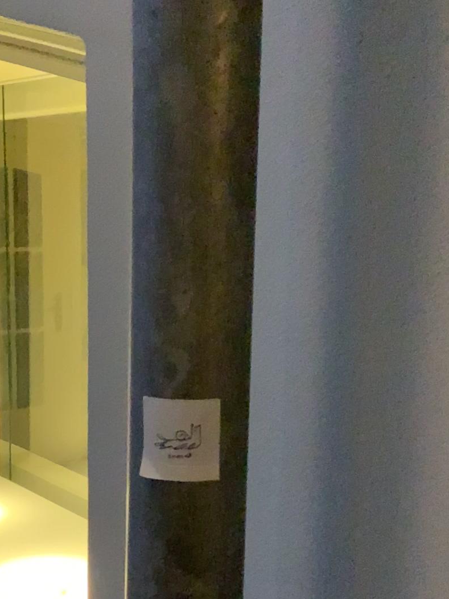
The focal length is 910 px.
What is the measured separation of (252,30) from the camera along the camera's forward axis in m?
0.67

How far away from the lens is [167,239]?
52 cm

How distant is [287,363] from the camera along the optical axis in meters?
0.67

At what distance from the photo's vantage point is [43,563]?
190 cm

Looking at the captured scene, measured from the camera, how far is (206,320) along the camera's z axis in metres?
0.52

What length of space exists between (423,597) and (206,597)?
0.49ft

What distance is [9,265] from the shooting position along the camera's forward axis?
2241 millimetres

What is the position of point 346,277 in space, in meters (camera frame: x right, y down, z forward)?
(0.08, -0.01, 0.63)

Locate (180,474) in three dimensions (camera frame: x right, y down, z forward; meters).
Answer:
(-0.03, 0.10, 0.53)

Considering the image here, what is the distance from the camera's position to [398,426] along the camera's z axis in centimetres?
60

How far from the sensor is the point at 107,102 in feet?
2.79

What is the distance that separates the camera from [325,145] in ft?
2.06

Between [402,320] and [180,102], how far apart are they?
203 mm

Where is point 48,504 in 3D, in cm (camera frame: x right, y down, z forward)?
(-45, 52, 229)

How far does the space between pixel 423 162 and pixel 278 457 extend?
0.81 ft
